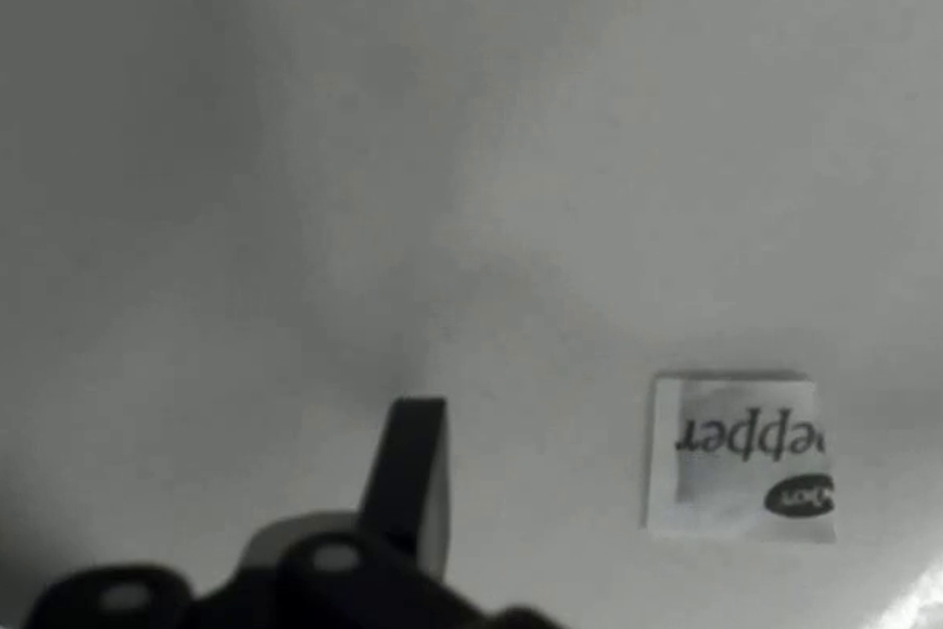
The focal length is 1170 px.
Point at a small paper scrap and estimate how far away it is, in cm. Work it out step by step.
Pixel: (741, 484)
Edge pixels: (651, 453), (829, 460)
Span in pixels = sqrt((829 - 651)^2 + (460 - 453)^2) = 178 px
Actual span ≈ 2.7 cm
Depth = focal length * actual span / span in pixels = 1170 * 2.7 / 178 = 17.7 cm
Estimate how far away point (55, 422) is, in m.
0.177
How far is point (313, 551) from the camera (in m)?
0.115
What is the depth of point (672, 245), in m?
0.169
